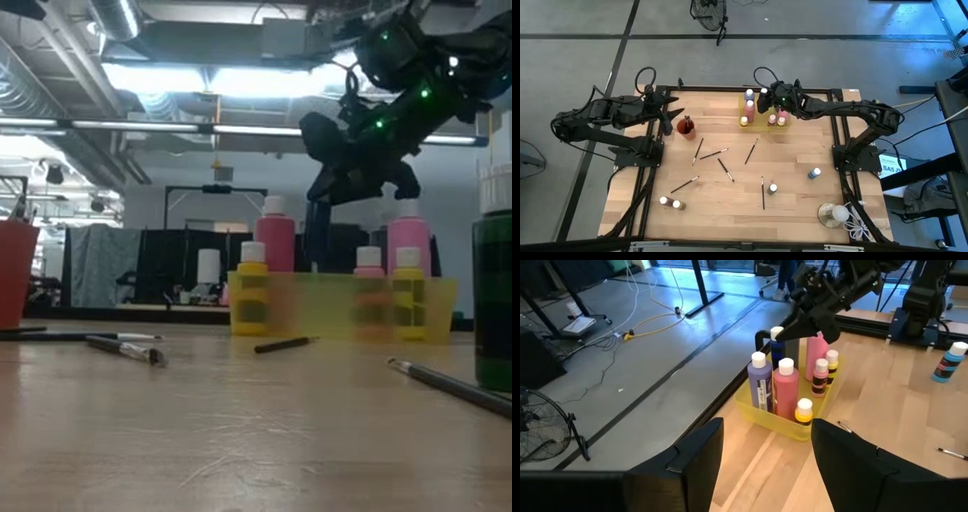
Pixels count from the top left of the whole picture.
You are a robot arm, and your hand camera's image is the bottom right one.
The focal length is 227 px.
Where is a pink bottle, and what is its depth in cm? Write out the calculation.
Position in the image: (785, 389)
Opposite edges: (774, 388), (798, 388)
Span in pixels = 798 − 774 = 24 px
Physical span ≈ 4.5 cm
Depth = focal length × physical span ÷ span in pixels = 227 × 4.5 ÷ 24 = 42.6 cm
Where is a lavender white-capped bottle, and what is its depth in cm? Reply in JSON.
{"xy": [760, 384], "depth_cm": 45.9}
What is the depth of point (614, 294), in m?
3.856
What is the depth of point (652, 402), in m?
1.859
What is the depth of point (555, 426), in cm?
142.1
